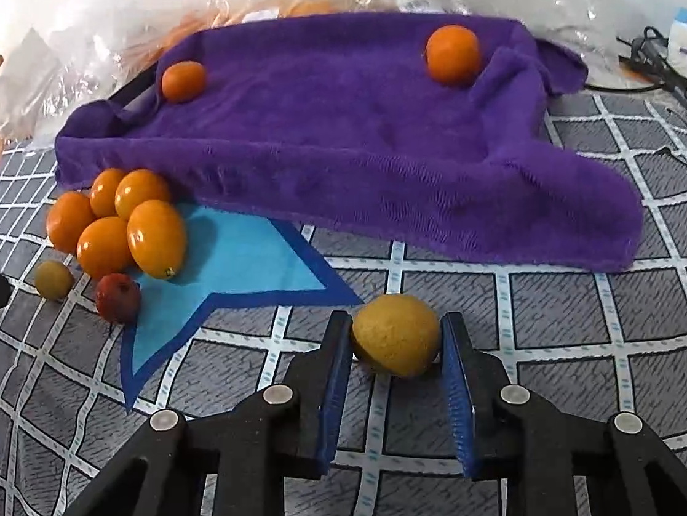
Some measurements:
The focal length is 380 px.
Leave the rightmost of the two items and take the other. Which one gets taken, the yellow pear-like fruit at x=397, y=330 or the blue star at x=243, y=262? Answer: The blue star
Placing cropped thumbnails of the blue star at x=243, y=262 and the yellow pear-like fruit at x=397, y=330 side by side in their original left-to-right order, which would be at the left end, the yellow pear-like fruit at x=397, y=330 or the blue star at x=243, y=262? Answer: The blue star
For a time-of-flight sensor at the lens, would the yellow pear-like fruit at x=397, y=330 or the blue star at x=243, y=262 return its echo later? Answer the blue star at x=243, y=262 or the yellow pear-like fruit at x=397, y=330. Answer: The blue star
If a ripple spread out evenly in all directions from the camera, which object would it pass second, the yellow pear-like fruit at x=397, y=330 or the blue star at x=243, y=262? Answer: The blue star
